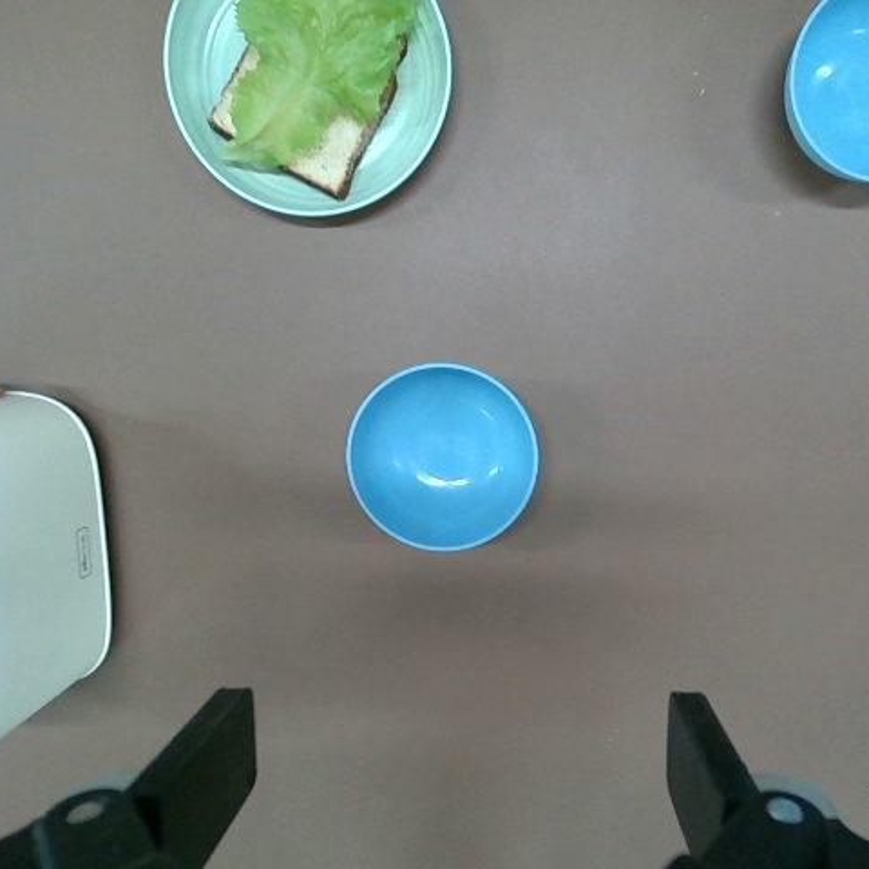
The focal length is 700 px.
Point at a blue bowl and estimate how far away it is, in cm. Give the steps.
Position in the image: (440, 444)
Edges: (375, 390), (510, 524)
Size in pixels = √((510 - 375)² + (524 - 390)²) = 190 px
Actual size ≈ 13.5 cm
Distance = focal length · actual size / size in pixels = 700 · 13.5 / 190 = 49.7 cm
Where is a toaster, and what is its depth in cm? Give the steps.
Position in the image: (19, 607)
Edges: (18, 391), (18, 725)
Size in pixels = 725 - 391 = 334 px
Actual size ≈ 23.0 cm
Distance = focal length · actual size / size in pixels = 700 · 23.0 / 334 = 48.2 cm
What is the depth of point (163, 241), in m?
0.519
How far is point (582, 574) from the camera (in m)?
0.561
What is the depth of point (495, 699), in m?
0.579
